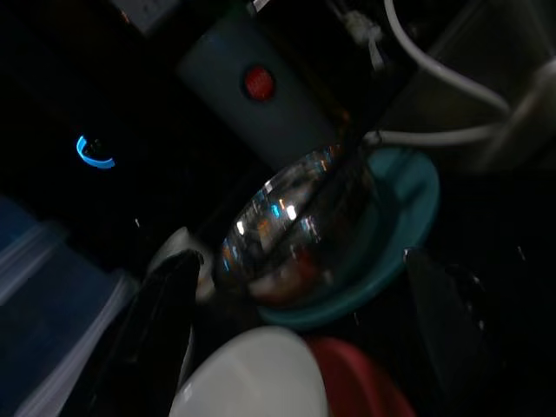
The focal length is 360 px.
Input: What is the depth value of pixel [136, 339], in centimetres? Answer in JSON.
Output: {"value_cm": 7}
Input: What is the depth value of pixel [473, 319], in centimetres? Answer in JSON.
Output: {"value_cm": 7}
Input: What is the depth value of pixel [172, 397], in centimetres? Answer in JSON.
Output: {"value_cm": 8}
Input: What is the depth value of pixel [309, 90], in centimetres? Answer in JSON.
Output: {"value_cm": 50}
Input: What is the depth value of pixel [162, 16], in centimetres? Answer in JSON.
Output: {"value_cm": 47}
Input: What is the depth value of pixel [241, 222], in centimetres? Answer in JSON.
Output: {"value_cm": 37}
